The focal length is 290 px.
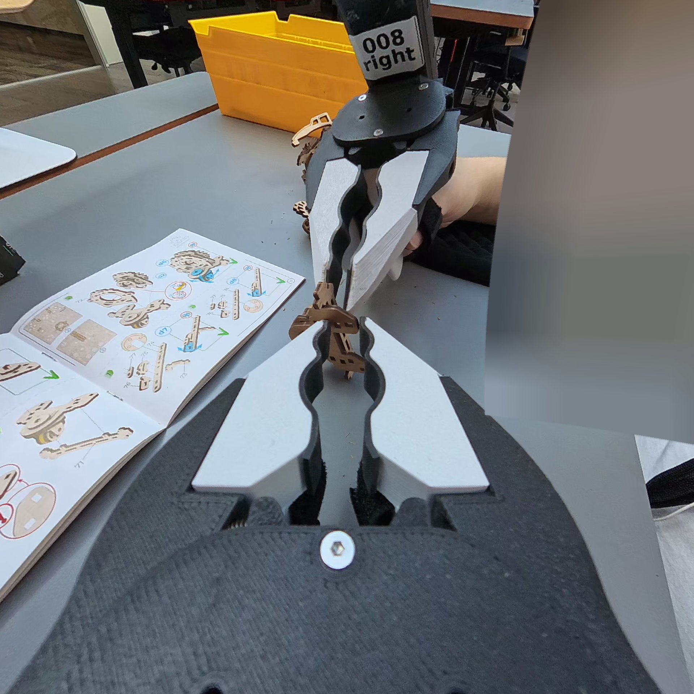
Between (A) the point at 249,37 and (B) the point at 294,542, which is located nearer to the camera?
(B) the point at 294,542

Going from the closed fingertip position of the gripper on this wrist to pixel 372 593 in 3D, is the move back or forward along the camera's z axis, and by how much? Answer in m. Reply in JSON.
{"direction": "back", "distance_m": 0.108}

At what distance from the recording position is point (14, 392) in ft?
0.537

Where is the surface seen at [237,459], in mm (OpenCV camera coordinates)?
(-26, 27, 70)

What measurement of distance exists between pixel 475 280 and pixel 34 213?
42.4cm

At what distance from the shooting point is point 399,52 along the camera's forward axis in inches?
6.72

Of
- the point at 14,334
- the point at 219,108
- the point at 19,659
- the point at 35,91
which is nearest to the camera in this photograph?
the point at 19,659

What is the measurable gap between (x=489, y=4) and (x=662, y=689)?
1960 millimetres

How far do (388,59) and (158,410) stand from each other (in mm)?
250

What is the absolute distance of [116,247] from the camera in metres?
0.259

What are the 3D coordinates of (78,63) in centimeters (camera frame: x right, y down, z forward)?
(-304.2, -321.4, 329.6)

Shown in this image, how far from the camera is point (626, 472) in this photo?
171mm

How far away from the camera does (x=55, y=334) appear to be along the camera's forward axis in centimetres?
19.4

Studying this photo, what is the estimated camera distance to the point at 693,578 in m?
0.187

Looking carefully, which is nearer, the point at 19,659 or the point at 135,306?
the point at 19,659

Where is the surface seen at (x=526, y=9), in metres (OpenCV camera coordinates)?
(0.715, -1.341, 1.158)

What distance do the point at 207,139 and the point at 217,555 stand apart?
52.3cm

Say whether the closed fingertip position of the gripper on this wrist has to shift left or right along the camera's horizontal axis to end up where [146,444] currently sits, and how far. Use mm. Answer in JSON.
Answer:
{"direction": "left", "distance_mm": 111}

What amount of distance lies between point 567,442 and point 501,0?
2.079 metres

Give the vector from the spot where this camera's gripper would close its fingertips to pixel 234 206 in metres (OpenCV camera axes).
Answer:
(-0.121, -0.138, 0.162)

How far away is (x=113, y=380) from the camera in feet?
0.589

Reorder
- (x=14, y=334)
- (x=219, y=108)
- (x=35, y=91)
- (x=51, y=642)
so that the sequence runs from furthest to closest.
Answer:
(x=35, y=91) → (x=219, y=108) → (x=14, y=334) → (x=51, y=642)

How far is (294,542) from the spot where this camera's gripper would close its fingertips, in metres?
0.113

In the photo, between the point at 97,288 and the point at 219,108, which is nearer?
the point at 97,288

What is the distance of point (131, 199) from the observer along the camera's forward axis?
308 mm

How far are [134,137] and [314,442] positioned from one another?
53.4 cm

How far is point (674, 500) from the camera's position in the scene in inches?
7.78
